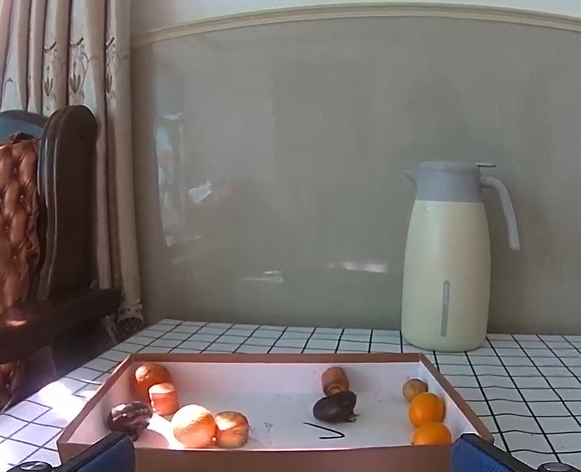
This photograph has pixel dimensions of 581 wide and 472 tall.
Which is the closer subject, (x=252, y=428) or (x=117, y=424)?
(x=117, y=424)

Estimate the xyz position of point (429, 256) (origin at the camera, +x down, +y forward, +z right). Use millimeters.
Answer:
(25, 665, 196)

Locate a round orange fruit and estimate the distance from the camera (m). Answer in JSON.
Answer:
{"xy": [152, 376], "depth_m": 0.484}

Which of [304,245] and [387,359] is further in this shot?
[304,245]

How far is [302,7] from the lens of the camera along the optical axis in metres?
0.813

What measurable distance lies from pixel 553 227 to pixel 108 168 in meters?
0.800

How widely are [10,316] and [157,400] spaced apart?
0.313 m

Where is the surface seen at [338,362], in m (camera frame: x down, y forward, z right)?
(0.139, 0.521, 0.053)

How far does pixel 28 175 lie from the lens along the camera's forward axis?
0.745m

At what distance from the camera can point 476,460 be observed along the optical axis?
0.111 metres

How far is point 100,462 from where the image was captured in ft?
0.344

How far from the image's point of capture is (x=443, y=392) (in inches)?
16.98

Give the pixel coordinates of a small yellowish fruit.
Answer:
(415,390)

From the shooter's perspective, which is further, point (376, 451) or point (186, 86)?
point (186, 86)

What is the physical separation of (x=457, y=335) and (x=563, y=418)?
23.4 centimetres

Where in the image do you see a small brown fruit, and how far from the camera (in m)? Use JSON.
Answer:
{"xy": [334, 379], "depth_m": 0.496}

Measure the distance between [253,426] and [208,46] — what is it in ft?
2.283

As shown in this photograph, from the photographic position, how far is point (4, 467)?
33.4 centimetres

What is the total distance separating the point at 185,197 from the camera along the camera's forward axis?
34.69 inches

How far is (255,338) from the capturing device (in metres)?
0.745
